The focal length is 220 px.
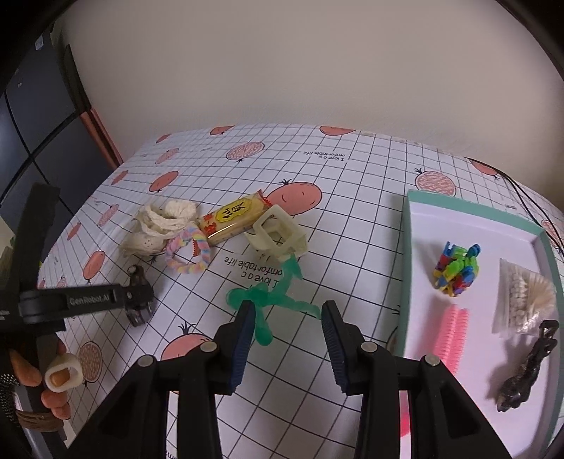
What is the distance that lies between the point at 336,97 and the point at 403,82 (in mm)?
141

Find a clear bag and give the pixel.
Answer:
(521, 299)

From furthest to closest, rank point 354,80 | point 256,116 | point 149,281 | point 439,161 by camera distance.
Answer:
1. point 256,116
2. point 354,80
3. point 439,161
4. point 149,281

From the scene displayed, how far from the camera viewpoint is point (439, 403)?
0.043 metres

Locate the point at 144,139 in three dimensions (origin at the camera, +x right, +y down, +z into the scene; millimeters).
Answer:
(-693, -537, 791)

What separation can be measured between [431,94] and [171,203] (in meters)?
0.468

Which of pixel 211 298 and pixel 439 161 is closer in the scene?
pixel 211 298

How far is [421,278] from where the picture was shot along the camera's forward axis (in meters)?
0.167

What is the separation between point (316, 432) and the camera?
11.5 cm

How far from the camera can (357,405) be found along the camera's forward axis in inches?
4.84

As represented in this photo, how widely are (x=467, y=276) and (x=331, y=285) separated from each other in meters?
0.118

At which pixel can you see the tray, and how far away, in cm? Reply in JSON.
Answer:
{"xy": [408, 268], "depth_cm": 15.7}

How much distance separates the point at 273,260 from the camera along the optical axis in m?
0.213

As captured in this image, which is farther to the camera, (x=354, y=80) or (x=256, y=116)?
(x=256, y=116)

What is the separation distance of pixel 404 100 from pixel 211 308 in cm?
44.8

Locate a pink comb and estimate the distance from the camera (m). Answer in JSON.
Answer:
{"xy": [453, 335], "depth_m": 0.113}

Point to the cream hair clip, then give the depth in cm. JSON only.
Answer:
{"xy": [279, 234], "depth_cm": 19.8}

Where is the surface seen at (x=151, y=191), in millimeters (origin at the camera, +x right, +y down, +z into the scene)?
(-271, -116, 364)

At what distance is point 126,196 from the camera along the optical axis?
386mm

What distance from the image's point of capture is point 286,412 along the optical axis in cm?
12.9

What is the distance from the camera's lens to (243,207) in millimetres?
227
